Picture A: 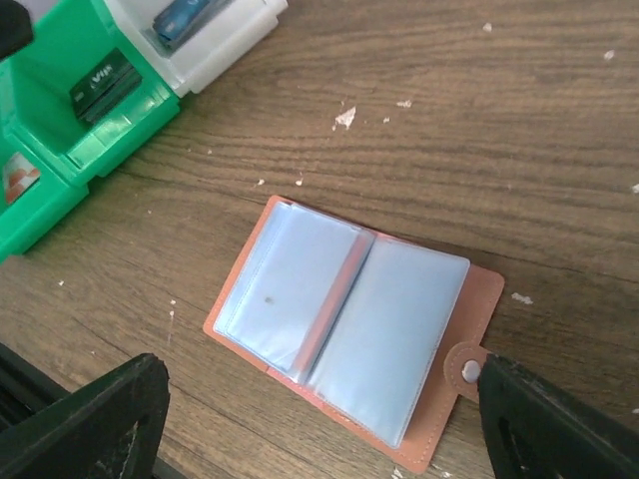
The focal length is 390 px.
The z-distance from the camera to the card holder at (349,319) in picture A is 214 mm.
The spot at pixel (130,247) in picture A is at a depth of 325 mm.
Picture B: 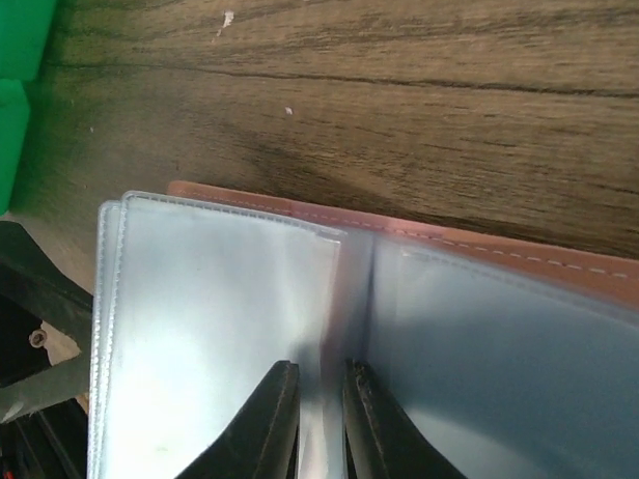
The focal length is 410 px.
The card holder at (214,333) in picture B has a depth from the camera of 110 mm.
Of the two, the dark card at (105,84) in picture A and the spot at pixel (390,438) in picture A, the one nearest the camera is the spot at pixel (390,438) in picture A.
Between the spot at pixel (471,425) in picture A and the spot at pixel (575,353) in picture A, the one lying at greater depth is the spot at pixel (575,353) in picture A.
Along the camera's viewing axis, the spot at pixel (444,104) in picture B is 83 mm out.
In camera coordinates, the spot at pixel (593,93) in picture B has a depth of 67 mm.
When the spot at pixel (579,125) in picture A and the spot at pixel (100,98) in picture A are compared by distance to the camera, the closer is the spot at pixel (579,125) in picture A.
